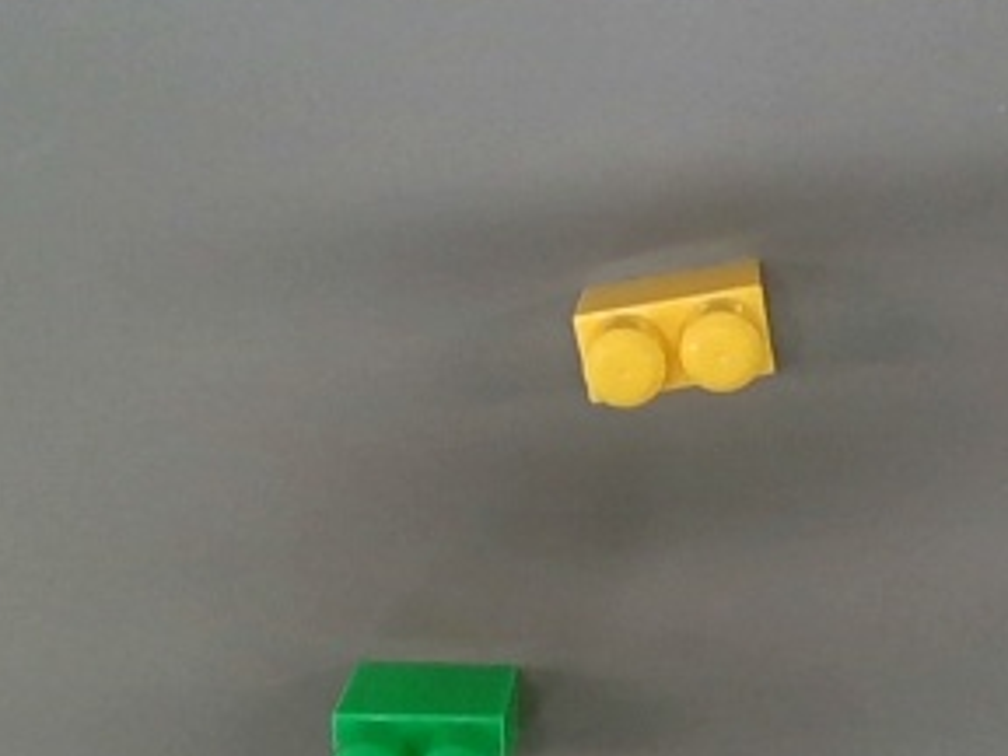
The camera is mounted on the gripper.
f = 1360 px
Splitting the picture with one vertical line so the green brick @ [414, 722] and the yellow block @ [677, 330] land on different sides, which side gets the yellow block @ [677, 330]: right or left?
A: left
B: right
B: right

Which side of the yellow block @ [677, 330] do I nudge, left or right, so it ends up closer to the middle of the image?
A: right
B: left
A: right

Looking from the bottom of the picture upward, is the green brick @ [414, 722] seen later than the yellow block @ [677, 330]?
A: no
B: yes
A: no

